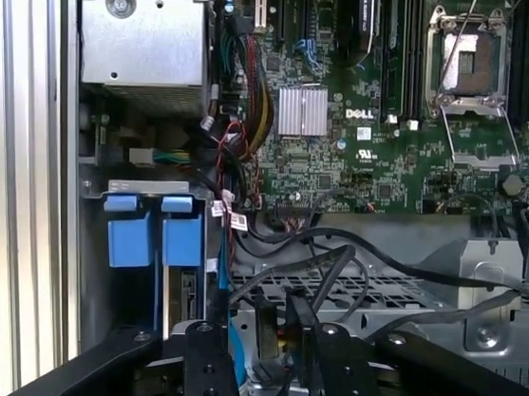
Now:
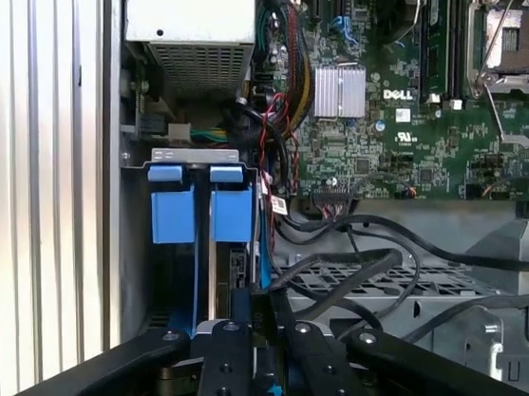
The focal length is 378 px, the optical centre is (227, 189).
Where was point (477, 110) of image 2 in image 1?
[434, 129]
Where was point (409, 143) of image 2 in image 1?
[370, 160]
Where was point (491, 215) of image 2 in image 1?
[447, 228]
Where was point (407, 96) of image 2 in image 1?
[369, 115]
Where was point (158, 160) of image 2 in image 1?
[114, 190]
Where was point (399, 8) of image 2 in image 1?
[354, 37]
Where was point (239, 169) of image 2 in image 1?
[189, 200]
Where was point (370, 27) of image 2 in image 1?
[334, 49]
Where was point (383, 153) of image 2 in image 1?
[344, 169]
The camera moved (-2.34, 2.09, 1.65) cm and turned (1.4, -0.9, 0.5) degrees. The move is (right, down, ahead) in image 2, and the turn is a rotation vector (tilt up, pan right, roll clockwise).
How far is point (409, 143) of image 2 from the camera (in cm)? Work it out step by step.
Same point in image 1: (370, 160)
Lens distortion: small
Without the rotation = (370, 160) rotated by (-1.4, 0.9, -0.5) degrees = (376, 168)
Disparity in x = 376 - 409 = -33 px
Pixels from centre = 376 - 227 = 149 px
Depth = (focal length * move right - pixels from centre * move ahead) / disparity = (378 * (-2.34) - 149 * 1.65) / (-33) = (-884.52 - 245.85) / (-33) = -1130.37 / (-33) = 34.3 cm
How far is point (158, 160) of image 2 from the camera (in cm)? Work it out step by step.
Same point in image 1: (114, 190)
Lens distortion: small
Without the rotation = (114, 190) rotated by (-1.4, 0.9, -0.5) degrees = (120, 200)
Disparity in y = 200 - 160 = 40 px
Pixels from centre = 200 - 189 = 11 px
Depth = (focal length * move down - pixels from centre * move ahead) / disparity = (378 * 2.09 - 11 * 1.65) / 40 = (790.02 - 18.15) / 40 = 771.87 / 40 = 19.3 cm
